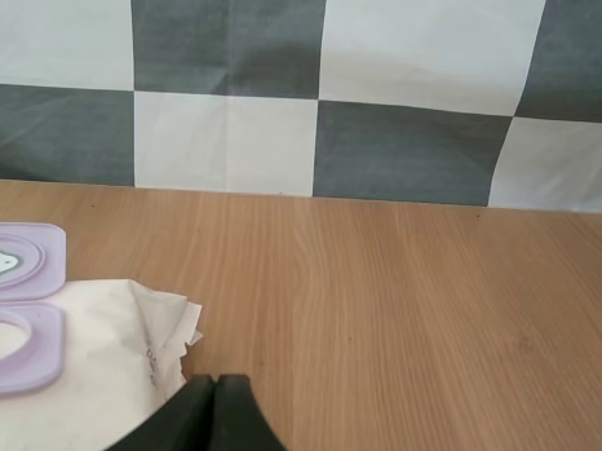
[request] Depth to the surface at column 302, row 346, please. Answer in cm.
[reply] approx. 28.8 cm
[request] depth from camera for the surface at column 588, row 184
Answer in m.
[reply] approx. 0.441 m
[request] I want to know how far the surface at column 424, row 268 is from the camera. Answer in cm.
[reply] approx. 36.7 cm
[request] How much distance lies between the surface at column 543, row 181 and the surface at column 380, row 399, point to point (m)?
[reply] approx. 0.278 m
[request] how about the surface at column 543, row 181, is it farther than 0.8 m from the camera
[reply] no
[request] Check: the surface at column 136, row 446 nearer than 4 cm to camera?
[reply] no
